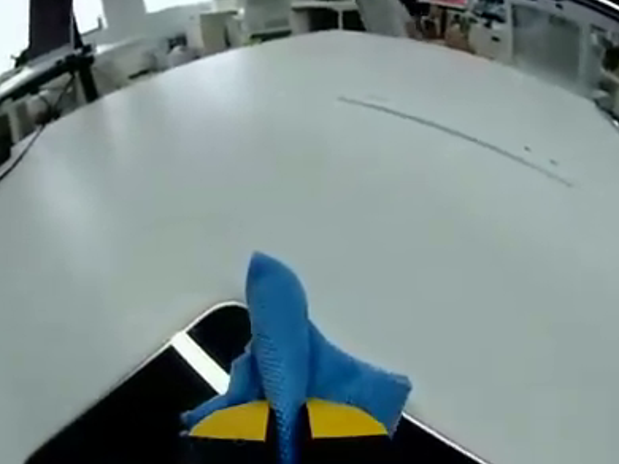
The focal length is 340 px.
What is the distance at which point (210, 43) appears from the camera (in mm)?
3673

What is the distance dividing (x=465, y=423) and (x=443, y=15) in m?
2.557

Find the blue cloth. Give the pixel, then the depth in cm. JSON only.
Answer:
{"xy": [299, 356], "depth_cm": 11.6}

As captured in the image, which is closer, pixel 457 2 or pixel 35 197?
pixel 35 197

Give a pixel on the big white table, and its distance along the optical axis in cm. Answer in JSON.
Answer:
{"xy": [426, 181], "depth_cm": 25.8}

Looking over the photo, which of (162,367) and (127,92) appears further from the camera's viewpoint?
(127,92)

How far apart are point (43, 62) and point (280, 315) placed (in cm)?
79.1

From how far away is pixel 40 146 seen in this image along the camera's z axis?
0.391 m

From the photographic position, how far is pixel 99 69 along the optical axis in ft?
5.276

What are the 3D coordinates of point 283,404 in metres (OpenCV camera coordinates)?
(-0.008, 0.056, 0.099)

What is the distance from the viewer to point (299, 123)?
0.347 meters

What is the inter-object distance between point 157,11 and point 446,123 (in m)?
5.210

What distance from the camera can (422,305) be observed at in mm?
169

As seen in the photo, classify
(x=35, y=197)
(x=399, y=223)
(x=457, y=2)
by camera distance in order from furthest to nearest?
(x=457, y=2) → (x=35, y=197) → (x=399, y=223)

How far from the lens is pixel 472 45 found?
186.5 centimetres

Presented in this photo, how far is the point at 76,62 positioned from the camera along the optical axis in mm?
591

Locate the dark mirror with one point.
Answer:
(124, 444)

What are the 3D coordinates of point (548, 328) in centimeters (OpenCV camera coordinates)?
(14.0, 5.1, 15.2)

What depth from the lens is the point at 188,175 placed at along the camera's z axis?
274mm

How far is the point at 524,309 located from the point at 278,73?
503 mm
